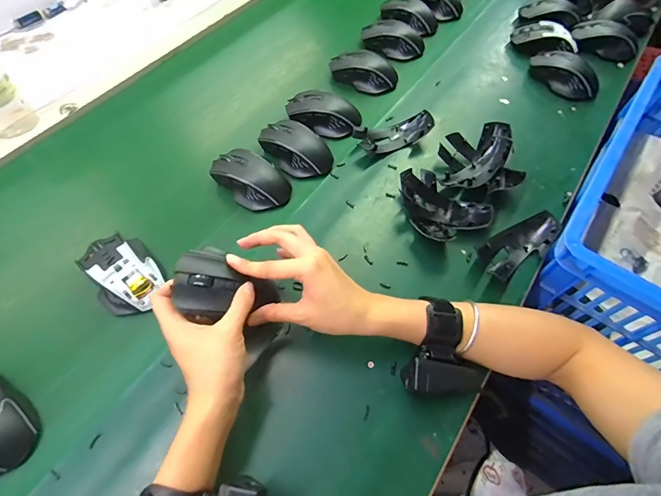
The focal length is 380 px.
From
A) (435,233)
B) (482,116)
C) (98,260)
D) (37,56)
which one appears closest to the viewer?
(98,260)

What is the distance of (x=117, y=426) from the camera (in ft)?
1.239

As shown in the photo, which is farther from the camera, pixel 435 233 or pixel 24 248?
pixel 24 248

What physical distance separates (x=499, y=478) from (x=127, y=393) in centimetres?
48.2

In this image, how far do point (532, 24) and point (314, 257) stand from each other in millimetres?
659

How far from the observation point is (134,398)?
0.394 meters

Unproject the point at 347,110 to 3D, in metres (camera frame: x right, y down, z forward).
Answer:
(0.026, -0.209, 0.576)

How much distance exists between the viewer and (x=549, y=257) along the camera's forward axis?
1.539 ft

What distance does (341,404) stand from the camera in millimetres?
392

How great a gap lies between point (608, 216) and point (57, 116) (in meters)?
0.884

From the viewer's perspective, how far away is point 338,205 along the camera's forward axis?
51.4cm

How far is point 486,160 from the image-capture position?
21.12 inches

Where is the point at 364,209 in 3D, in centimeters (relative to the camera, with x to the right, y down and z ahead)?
(4.6, -5.2, 51.0)

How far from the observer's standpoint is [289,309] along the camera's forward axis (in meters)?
0.364

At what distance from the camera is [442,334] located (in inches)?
14.45

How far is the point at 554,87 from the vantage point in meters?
0.653

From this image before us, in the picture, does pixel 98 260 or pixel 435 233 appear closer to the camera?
pixel 98 260

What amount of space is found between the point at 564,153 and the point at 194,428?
24.15 inches

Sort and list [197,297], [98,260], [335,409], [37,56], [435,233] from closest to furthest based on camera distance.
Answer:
[197,297]
[335,409]
[98,260]
[435,233]
[37,56]

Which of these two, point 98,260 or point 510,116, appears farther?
point 510,116

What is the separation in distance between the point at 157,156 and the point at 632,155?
934 millimetres

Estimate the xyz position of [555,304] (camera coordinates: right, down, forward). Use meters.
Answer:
(0.309, 0.077, 0.520)

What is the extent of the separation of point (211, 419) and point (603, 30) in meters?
0.898
